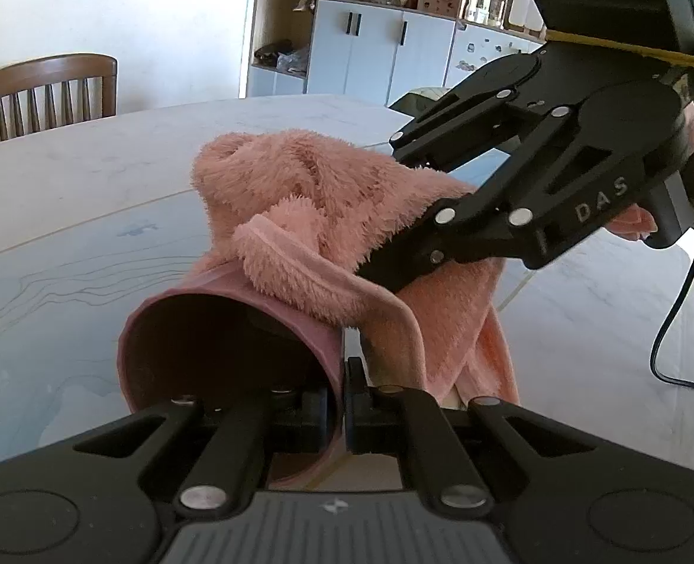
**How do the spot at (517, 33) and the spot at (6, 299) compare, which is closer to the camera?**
The spot at (6, 299)

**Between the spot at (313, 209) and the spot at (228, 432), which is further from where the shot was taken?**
The spot at (313, 209)

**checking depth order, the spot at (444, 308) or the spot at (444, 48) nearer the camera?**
The spot at (444, 308)

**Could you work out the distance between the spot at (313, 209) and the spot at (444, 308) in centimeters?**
5.7 centimetres

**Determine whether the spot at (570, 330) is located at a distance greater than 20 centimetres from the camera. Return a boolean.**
True

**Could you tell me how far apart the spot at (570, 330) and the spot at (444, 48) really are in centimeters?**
225.4 centimetres

